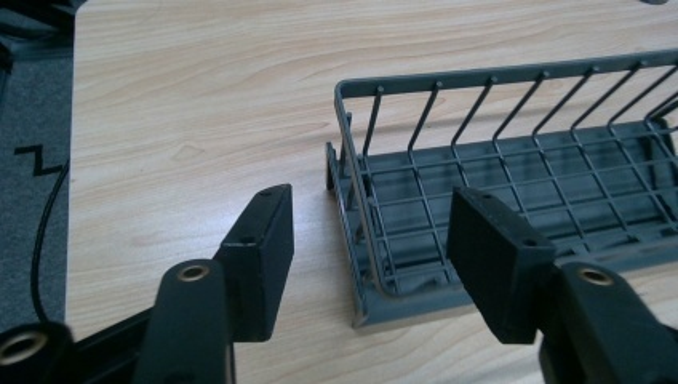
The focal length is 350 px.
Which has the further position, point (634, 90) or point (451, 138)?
point (634, 90)

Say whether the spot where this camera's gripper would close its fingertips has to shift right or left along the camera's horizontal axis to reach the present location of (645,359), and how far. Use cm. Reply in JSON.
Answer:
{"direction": "right", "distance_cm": 3.3}

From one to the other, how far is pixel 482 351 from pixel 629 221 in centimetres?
14.9

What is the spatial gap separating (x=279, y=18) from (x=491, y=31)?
0.20m

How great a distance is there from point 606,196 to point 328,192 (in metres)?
0.20

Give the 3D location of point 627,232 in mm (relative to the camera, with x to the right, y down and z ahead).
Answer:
(202, 28, 241)

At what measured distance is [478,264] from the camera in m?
0.09

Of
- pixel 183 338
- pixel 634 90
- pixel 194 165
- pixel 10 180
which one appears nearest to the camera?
pixel 183 338

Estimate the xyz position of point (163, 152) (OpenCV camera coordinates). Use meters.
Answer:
(-0.123, -0.028, 0.244)

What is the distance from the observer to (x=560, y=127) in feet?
0.92

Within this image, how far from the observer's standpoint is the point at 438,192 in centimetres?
24.7

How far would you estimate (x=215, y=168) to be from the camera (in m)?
0.24

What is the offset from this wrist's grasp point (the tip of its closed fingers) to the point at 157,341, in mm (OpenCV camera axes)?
(-37, 15, -61)

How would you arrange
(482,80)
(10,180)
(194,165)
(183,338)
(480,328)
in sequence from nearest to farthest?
(183,338)
(482,80)
(480,328)
(194,165)
(10,180)

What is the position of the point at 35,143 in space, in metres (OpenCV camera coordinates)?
(-0.821, -0.133, 0.931)

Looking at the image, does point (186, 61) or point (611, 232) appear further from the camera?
point (186, 61)

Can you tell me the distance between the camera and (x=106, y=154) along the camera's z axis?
0.24 metres

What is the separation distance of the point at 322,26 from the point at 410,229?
7.78 inches

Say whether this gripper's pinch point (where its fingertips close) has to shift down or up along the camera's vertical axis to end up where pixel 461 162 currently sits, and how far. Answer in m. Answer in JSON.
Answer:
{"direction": "up", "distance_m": 0.030}

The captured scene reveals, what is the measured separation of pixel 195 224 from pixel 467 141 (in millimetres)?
206

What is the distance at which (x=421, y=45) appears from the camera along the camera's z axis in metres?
0.31

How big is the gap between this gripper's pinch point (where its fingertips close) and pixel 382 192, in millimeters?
131

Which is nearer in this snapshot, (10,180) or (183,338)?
(183,338)

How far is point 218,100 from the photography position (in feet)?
0.87

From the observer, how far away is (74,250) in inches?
8.33

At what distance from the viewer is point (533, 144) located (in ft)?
0.89

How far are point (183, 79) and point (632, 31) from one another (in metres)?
0.42
